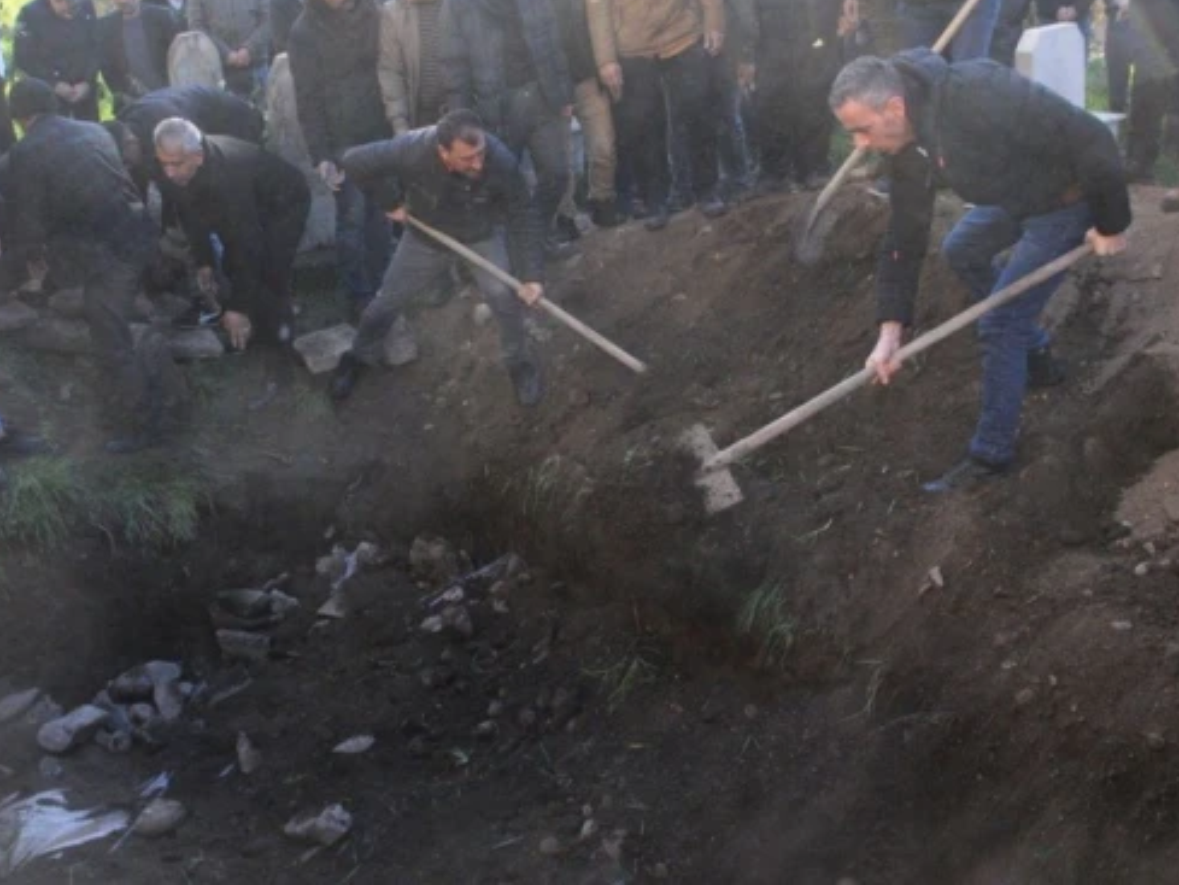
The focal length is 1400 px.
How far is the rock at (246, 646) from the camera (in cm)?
691.0
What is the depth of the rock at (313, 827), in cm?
556.6
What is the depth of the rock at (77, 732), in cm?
628.5
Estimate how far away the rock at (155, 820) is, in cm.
566.4
